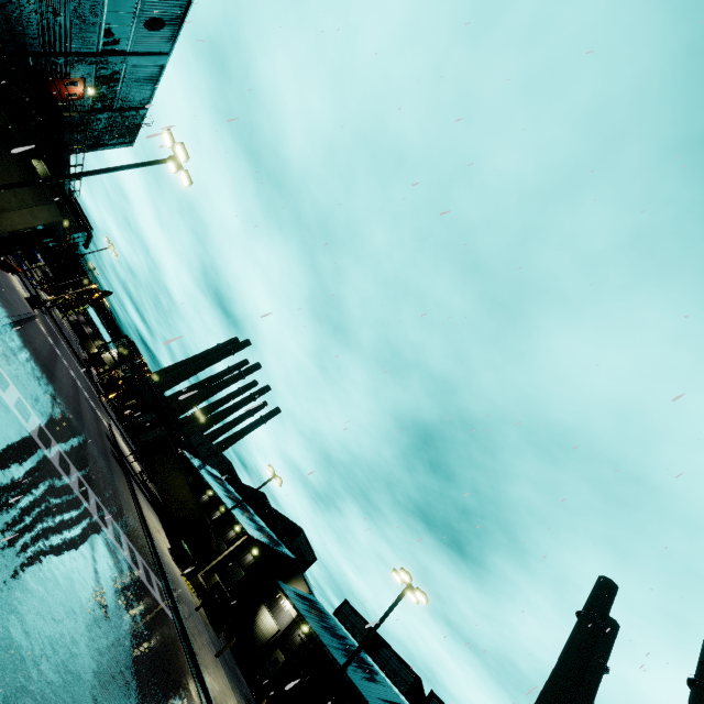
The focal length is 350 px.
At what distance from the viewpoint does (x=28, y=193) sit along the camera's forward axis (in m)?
19.6

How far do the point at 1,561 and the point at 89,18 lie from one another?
2475cm

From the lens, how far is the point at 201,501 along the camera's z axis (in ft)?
158

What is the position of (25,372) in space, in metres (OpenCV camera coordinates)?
(-16.78, 1.05, 18.11)

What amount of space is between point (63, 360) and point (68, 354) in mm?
15312

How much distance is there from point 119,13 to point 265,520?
43.8 metres

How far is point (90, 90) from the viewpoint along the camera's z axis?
23.9 m

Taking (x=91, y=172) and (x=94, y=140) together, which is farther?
(x=94, y=140)

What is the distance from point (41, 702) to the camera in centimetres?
551

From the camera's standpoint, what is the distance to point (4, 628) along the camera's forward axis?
5707 mm

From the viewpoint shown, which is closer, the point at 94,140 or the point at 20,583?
the point at 20,583

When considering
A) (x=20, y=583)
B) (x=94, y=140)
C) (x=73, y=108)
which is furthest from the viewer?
(x=94, y=140)

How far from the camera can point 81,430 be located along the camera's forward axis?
940 inches

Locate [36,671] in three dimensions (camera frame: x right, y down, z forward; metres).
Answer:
(-5.21, 5.29, 5.82)

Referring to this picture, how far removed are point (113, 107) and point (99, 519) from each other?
30.2 metres

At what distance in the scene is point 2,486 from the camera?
848cm

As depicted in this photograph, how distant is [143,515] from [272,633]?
1943 cm

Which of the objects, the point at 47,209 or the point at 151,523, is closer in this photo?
the point at 47,209

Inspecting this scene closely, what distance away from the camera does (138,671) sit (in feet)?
31.5

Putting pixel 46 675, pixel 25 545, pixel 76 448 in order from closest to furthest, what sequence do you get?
pixel 46 675 → pixel 25 545 → pixel 76 448

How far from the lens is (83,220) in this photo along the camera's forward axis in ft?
256

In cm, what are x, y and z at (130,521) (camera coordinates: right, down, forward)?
(-1330, 1020, 2112)

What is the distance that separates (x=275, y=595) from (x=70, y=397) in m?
25.7
